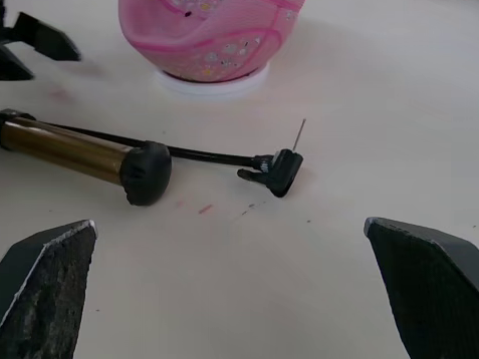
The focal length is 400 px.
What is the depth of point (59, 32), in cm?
38.5
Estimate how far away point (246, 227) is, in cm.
26.6
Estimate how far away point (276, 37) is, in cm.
32.5
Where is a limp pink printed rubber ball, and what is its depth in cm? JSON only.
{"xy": [208, 24], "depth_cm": 30.4}
